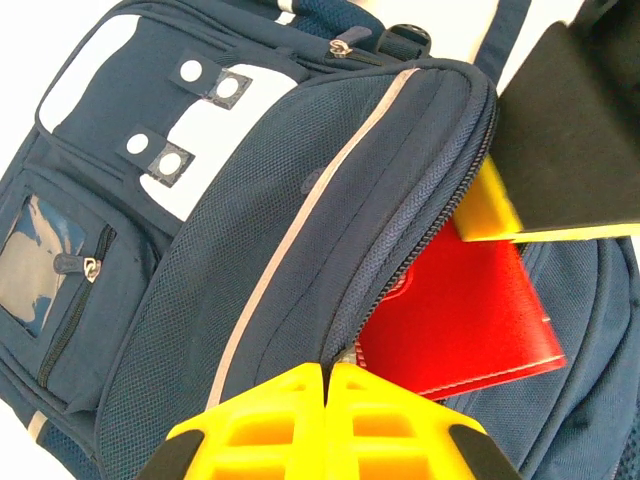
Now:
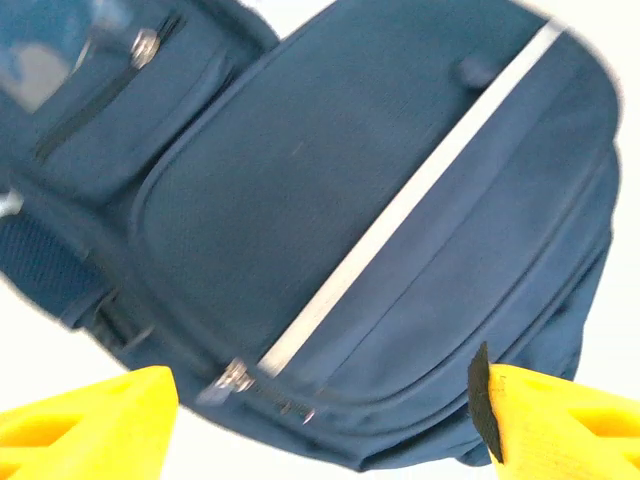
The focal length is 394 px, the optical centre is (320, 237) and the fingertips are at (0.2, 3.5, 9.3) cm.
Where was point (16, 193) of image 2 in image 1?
[39, 414]
